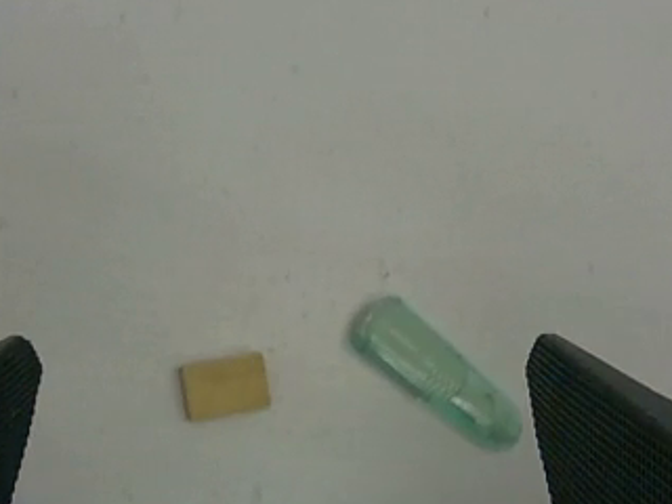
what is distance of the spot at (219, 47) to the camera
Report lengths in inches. 13.8
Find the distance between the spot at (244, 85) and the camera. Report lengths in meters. 0.352
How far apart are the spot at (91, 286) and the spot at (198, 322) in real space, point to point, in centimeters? 4.4
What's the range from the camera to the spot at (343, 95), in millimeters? 364
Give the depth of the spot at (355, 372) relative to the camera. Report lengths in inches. 13.5
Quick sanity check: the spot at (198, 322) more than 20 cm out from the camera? Yes.
